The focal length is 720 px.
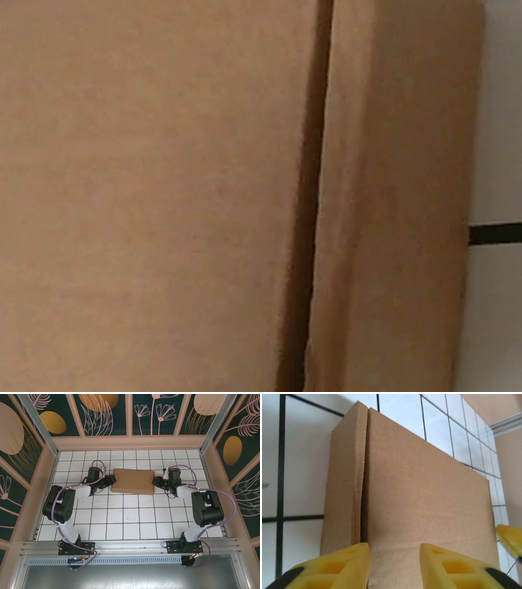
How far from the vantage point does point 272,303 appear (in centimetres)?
11.3

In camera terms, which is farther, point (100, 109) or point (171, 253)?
point (100, 109)

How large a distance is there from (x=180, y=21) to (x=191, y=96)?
0.02 m

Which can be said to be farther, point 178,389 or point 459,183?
point 459,183

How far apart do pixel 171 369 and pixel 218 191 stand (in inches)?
1.24

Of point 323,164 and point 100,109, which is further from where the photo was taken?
point 100,109

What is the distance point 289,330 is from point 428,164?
43 millimetres

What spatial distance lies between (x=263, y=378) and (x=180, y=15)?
0.232ft

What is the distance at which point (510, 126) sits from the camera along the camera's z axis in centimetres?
14.7

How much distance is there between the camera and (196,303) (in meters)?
0.12

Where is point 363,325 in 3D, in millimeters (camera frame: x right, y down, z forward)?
(16, 20, 113)

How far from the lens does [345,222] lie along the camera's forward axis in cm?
11.1

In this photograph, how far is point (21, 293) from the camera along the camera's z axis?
0.15 m

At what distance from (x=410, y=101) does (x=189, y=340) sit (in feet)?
0.18

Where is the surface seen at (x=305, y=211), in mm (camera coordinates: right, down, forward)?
(7, 3, 114)

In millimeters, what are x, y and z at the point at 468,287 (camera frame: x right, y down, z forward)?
(42, 19, 146)

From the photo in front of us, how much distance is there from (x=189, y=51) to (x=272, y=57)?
2.0cm

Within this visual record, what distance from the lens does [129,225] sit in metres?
0.14

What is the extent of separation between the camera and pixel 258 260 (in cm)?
11.6

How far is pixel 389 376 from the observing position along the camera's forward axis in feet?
0.39

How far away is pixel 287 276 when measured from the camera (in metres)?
0.11
